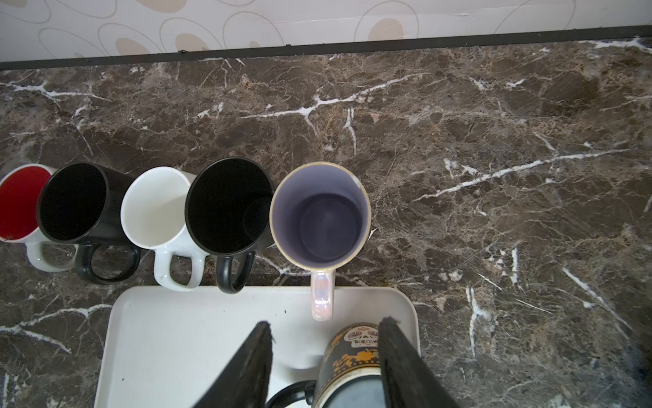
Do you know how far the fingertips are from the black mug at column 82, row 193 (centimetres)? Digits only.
34

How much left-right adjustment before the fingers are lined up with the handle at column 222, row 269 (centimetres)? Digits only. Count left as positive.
+9

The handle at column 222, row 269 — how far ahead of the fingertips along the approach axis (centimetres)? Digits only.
10

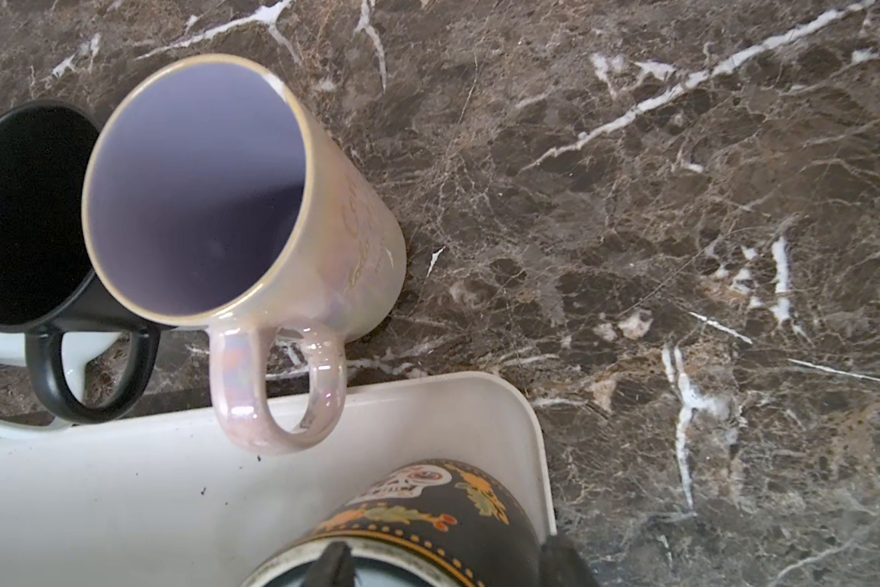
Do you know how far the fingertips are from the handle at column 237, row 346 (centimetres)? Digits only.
10

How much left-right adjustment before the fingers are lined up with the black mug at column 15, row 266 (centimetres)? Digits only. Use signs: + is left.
+19

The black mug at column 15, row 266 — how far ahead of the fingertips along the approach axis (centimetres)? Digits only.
13

